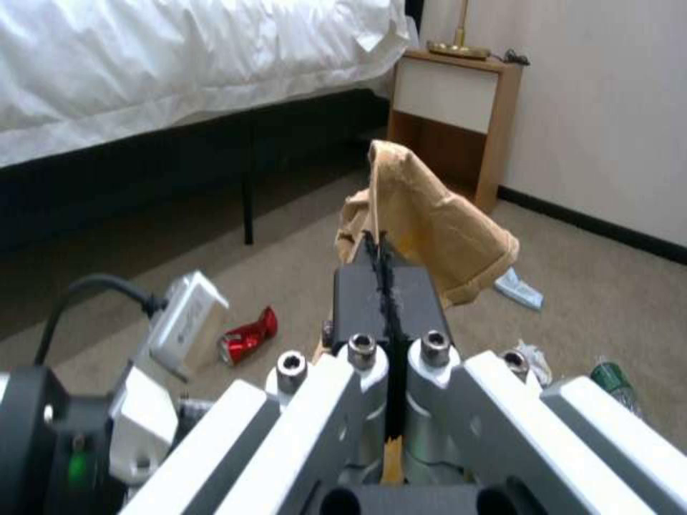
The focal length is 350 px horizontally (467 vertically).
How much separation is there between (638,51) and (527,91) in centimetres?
34.4

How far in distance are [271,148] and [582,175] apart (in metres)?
1.196

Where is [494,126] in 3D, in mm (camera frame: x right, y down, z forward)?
(513, -338, 1190)

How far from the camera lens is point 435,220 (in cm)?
15.2

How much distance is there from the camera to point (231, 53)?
2.607ft

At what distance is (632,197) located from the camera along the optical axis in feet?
4.220

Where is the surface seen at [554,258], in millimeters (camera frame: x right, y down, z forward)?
(728, 3, 1203)

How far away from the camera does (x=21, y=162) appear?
548 millimetres

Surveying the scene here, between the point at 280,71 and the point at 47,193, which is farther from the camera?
the point at 280,71

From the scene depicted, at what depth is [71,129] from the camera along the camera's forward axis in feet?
1.932

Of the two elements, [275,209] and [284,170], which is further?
[284,170]

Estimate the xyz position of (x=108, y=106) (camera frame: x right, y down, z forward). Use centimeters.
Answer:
(-42.7, -20.5, 62.3)

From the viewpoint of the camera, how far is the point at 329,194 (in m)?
1.442

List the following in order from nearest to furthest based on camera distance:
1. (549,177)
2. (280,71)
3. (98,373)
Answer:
(98,373), (280,71), (549,177)

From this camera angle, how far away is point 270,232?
45.96 inches

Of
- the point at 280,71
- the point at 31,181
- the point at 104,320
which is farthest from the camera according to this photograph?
the point at 280,71

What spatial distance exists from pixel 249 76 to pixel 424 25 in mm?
1088

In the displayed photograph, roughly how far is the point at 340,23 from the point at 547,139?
91.7cm

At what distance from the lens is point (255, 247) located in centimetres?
108.3

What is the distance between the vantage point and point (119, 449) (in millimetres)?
160

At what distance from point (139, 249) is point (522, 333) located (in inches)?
42.88

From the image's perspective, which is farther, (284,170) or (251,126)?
(284,170)

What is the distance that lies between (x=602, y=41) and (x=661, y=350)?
846 mm
